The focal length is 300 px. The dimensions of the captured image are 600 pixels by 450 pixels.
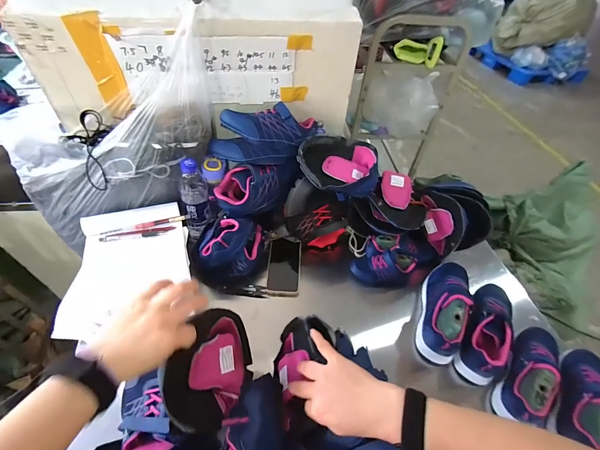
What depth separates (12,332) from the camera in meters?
0.983

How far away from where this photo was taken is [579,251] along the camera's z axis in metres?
1.223

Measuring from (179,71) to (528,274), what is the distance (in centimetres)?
132.5

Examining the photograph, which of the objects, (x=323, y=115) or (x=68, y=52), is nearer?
(x=68, y=52)

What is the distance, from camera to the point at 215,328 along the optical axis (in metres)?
0.448

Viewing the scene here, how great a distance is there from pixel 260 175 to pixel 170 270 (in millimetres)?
275

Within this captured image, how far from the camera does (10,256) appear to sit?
3.312 feet

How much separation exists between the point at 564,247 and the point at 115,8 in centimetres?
165.8

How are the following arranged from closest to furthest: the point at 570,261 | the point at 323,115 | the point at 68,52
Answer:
the point at 68,52, the point at 323,115, the point at 570,261

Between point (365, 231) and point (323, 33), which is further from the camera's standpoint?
point (365, 231)

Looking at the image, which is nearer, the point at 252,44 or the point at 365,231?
the point at 252,44

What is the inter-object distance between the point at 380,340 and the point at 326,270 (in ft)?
0.694

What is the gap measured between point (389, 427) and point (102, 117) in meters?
0.750

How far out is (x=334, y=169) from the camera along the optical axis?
0.679 metres

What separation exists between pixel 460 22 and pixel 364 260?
2.411 ft

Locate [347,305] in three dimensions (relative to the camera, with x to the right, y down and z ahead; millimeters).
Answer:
(126, 212, 782)

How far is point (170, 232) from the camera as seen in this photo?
0.648 m

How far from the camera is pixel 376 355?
24.84 inches

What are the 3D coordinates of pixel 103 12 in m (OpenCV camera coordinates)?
(-0.350, -0.379, 0.524)

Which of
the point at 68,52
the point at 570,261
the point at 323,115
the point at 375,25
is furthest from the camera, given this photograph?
the point at 570,261

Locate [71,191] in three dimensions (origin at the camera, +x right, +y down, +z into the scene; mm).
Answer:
(-490, -73, 634)

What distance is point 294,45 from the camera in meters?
0.610

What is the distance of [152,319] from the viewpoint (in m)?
0.308
